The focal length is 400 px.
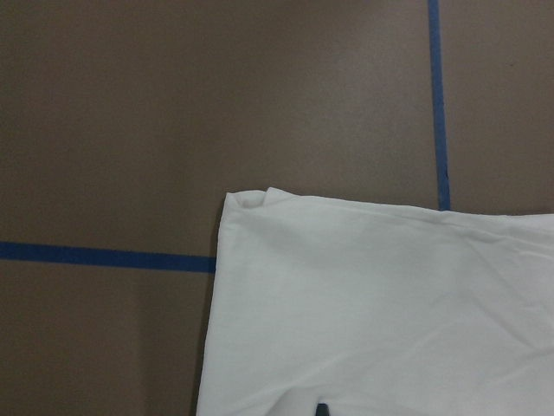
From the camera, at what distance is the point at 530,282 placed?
296 millimetres

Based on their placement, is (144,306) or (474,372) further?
(474,372)

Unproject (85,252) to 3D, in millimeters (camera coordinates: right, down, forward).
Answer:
(-116, 26, 244)

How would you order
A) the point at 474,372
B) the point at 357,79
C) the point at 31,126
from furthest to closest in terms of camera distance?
the point at 357,79 > the point at 474,372 > the point at 31,126

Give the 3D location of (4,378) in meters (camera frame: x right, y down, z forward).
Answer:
(-0.152, 0.094, 0.223)

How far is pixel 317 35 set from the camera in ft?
1.016

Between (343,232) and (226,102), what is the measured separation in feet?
0.397

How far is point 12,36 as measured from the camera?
0.262m

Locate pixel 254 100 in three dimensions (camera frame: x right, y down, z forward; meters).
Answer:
(-0.017, -0.078, 0.286)

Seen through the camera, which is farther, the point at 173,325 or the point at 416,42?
the point at 416,42

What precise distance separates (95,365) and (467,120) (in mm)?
316

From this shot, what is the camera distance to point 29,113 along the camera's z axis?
10.05 inches

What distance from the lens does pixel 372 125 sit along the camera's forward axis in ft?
0.997

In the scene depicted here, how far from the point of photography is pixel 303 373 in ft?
0.815

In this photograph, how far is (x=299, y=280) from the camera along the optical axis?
26.0cm

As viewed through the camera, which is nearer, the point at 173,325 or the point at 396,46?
the point at 173,325

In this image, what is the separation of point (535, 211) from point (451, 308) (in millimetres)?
114

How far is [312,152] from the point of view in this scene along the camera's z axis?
0.943 feet

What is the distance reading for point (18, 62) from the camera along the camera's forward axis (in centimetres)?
26.0

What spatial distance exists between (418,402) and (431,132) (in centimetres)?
19.5

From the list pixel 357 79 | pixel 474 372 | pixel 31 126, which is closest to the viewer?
pixel 31 126

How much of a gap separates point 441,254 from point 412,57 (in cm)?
15.9

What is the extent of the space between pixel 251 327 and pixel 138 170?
12.3 centimetres
